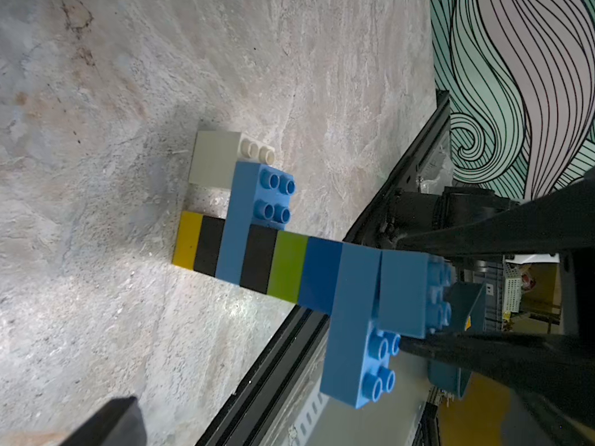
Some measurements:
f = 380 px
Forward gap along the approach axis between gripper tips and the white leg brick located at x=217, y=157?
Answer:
Roughly 15.7 centimetres
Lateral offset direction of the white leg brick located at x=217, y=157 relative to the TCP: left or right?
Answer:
Left
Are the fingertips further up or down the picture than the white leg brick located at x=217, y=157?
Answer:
Down
